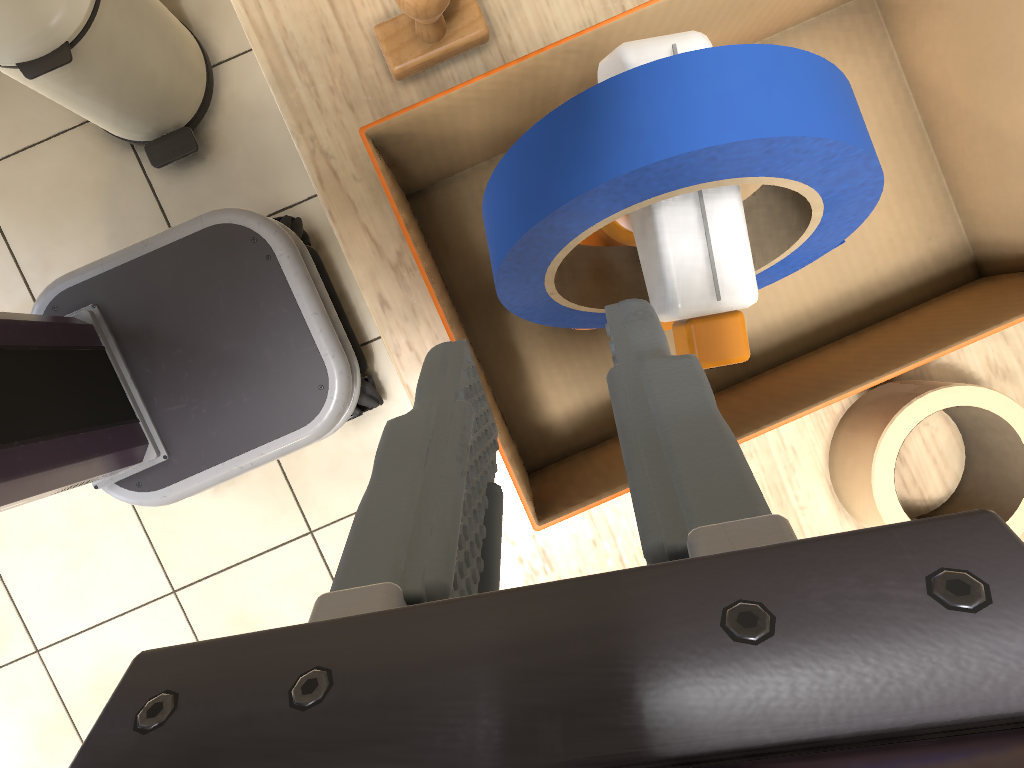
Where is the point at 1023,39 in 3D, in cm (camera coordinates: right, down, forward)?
(24.5, -16.5, 30.3)

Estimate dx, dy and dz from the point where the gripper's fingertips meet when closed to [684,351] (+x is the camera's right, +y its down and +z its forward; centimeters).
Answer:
(3.8, -0.6, 1.8)

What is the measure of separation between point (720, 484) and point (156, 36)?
4.082ft

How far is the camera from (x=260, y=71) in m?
1.212

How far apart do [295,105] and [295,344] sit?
661mm

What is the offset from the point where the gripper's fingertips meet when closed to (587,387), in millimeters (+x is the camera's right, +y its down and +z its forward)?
(38, 5, 235)

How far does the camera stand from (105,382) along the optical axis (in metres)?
0.940

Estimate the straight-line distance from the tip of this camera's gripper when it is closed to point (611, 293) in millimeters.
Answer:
83

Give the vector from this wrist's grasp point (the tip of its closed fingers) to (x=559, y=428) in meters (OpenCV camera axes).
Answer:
(0.021, 0.031, 0.236)

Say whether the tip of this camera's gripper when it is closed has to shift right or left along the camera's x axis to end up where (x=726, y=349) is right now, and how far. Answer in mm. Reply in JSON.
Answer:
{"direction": "right", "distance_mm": 48}

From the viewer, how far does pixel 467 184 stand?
38.0 centimetres

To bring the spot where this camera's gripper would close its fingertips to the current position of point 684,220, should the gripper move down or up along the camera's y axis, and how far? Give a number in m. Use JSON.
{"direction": "up", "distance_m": 0.039}

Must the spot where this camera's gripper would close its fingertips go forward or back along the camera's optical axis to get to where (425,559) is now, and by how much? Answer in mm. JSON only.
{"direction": "back", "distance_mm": 63}

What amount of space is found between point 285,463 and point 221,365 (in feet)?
1.043

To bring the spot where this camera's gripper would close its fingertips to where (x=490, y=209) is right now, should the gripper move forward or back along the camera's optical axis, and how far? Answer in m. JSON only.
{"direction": "forward", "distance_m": 0.026}

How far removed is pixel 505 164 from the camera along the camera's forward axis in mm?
169

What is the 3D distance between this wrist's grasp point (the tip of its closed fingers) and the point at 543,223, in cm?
3.7

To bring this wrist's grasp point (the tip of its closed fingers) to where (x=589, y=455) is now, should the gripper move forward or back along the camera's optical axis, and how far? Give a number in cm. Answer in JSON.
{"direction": "forward", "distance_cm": 21.7}

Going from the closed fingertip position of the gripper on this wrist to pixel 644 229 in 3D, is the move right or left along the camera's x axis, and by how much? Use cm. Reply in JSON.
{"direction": "right", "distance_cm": 2.8}

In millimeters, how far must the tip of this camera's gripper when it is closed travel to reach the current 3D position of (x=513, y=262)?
39
